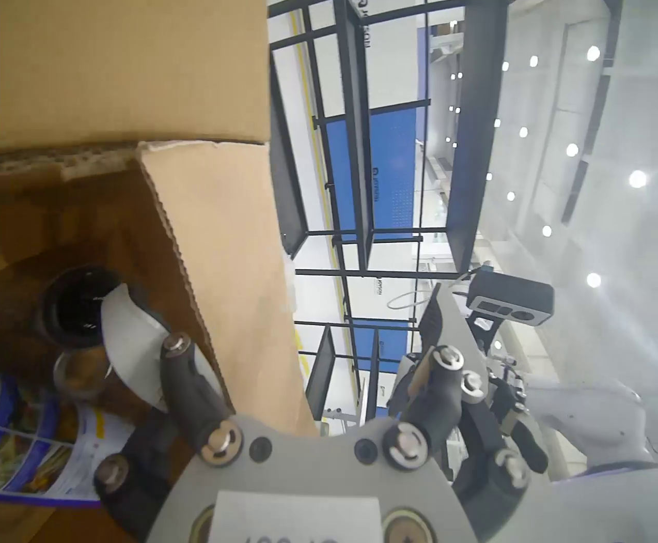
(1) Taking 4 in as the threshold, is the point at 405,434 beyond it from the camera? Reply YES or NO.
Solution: NO.
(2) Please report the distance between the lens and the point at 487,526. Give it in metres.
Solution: ~0.054 m.
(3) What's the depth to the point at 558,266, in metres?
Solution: ~4.607 m.
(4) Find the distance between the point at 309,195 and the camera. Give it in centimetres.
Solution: ~272.9 cm.
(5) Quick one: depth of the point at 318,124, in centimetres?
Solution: ~264.9 cm.
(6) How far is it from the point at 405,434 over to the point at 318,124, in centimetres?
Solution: ~306.1 cm.
